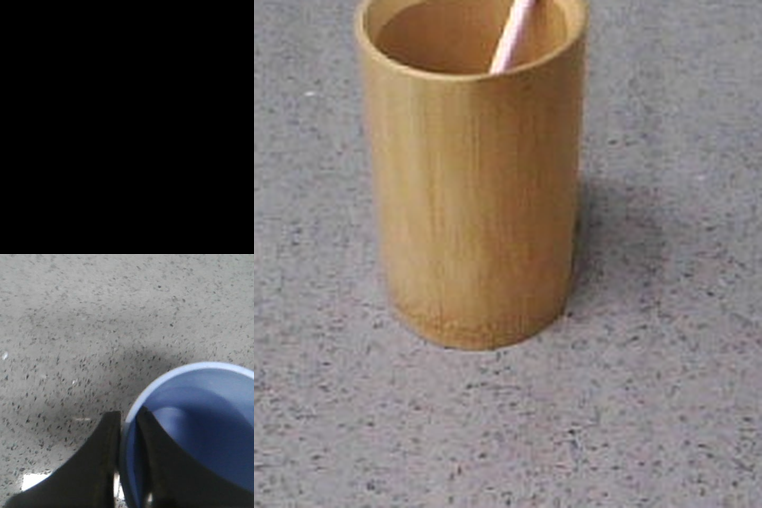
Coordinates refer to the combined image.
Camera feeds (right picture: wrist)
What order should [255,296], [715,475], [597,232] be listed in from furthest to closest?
[597,232] > [255,296] > [715,475]

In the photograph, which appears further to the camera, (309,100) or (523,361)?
(309,100)

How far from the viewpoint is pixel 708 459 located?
1.337 feet

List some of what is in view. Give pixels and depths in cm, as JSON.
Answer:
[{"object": "tan bamboo cup", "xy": [475, 157], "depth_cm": 37.7}]

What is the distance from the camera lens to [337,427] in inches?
16.41

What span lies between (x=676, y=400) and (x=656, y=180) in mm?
138

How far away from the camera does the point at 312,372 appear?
1.434ft

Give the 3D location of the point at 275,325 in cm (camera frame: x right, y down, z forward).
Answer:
(-9.5, 2.9, 45.6)

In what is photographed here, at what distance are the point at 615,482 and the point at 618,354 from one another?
0.204 ft

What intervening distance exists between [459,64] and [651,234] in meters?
0.125

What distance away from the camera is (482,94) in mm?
361

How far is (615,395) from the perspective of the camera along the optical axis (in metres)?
0.429

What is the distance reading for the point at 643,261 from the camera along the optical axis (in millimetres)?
487

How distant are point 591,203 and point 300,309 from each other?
14.4cm

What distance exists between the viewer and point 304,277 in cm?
47.8

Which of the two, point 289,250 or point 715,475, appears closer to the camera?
point 715,475

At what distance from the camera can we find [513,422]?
0.419m

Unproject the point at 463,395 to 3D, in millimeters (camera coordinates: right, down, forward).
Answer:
(-17, 55, 428)
